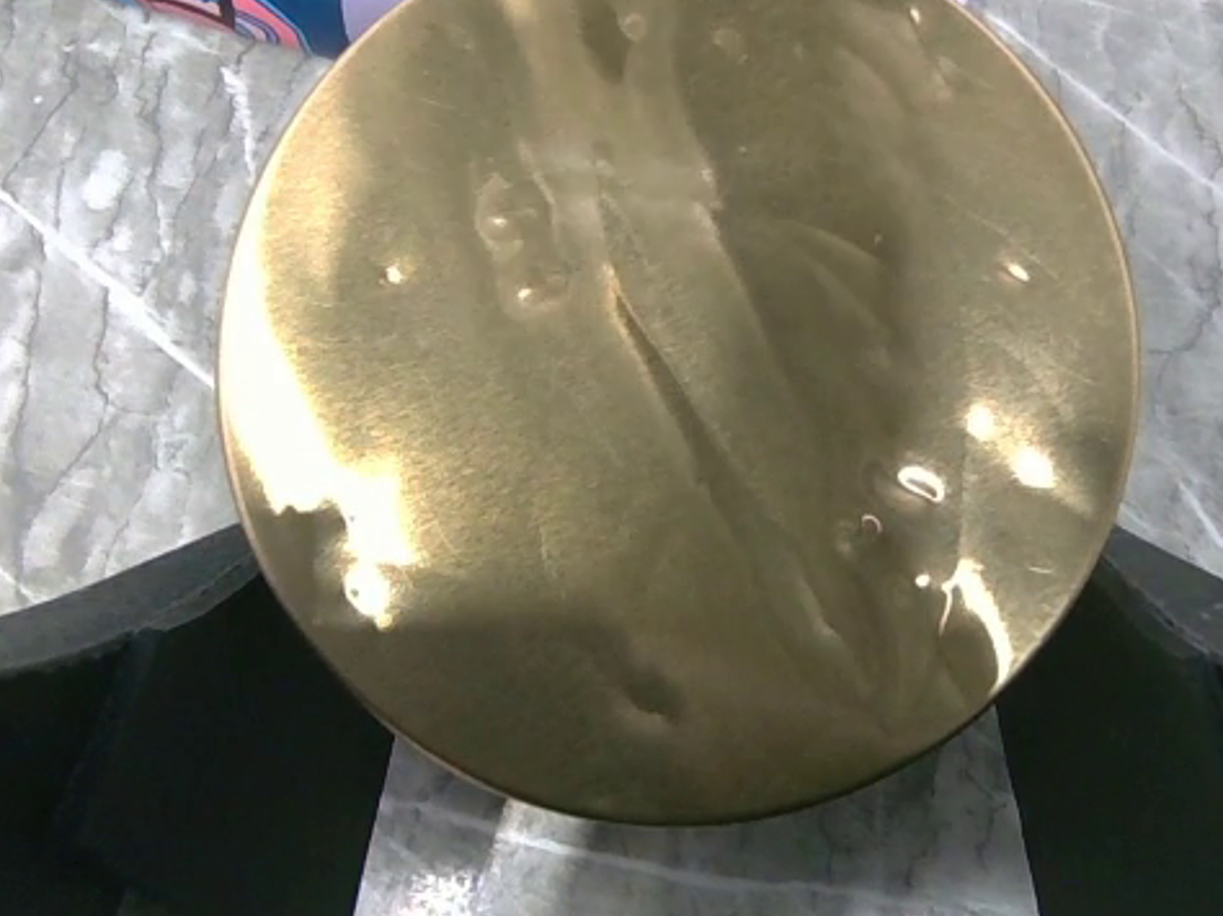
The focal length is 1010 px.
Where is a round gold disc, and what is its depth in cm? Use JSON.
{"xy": [679, 354], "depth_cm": 8.6}
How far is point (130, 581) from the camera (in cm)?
9.0
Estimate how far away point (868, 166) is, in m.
0.089
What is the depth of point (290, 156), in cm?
8.9
